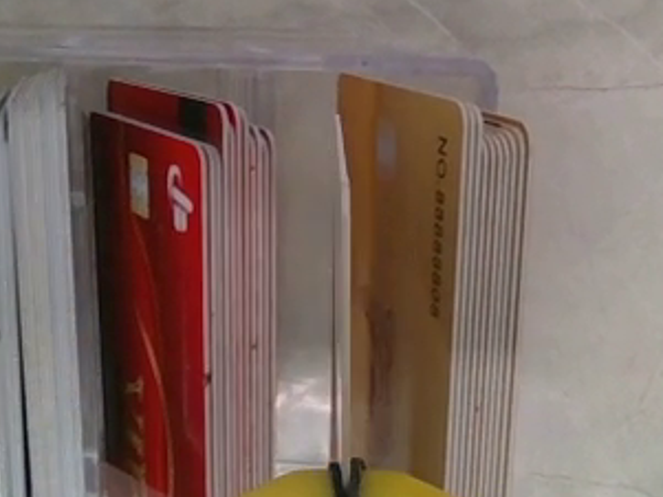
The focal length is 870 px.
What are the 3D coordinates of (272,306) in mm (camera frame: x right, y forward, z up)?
(-10, 143, -9)

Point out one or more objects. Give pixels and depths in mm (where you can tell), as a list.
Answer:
- tan card (397, 282)
- credit cards (157, 302): 147 mm

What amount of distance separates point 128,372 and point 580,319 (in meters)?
0.100

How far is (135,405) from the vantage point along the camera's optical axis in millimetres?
156

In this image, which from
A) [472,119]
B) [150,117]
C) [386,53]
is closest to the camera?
[472,119]

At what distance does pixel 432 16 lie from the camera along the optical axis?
0.180 meters

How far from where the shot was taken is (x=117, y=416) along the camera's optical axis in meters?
0.162

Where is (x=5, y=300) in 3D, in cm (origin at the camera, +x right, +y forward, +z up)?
(-5.4, 14.3, -0.8)

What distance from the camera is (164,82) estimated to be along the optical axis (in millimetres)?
185

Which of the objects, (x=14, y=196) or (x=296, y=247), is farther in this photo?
(x=296, y=247)

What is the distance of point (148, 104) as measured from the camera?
0.153 metres

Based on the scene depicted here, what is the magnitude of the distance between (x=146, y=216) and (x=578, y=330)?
102mm

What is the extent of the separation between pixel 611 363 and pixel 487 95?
0.067m

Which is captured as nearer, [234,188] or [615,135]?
[234,188]

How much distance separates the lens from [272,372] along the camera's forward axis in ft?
0.475

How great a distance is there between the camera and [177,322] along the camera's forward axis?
0.466 feet

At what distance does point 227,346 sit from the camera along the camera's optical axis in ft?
0.457

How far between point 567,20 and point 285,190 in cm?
7.0
